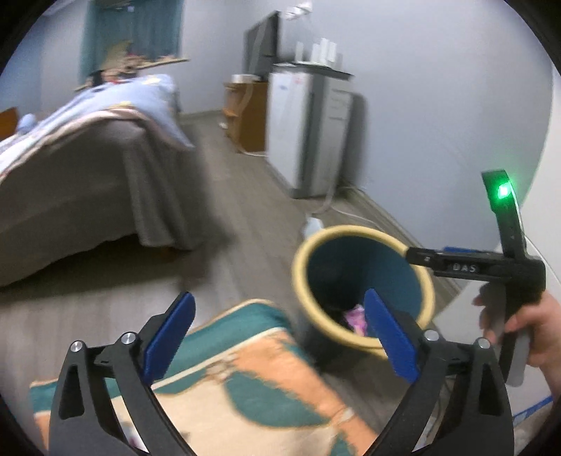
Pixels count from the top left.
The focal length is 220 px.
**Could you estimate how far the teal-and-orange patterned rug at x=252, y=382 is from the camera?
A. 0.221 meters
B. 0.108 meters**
A

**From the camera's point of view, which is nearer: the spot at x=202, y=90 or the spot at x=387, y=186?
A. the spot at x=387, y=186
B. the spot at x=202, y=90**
A

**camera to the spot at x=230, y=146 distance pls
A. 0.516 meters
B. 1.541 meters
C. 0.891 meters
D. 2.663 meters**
B

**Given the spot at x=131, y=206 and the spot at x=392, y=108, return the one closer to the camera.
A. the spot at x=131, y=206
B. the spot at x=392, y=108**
A

